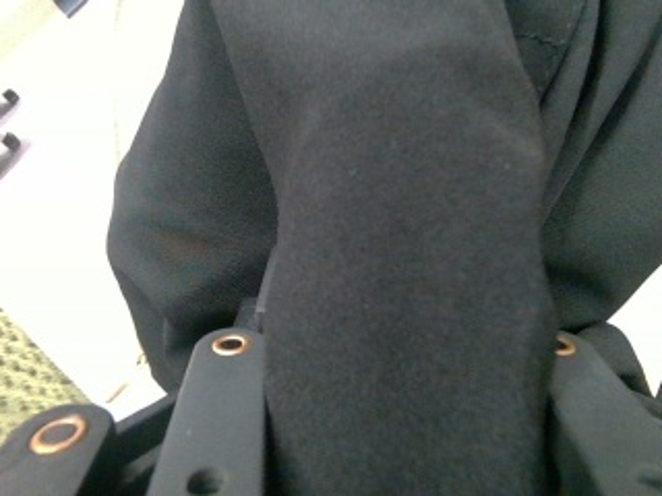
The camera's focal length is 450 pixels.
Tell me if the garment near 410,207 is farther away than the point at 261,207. no
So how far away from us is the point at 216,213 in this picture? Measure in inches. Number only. 4
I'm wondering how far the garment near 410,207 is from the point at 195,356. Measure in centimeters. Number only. 5
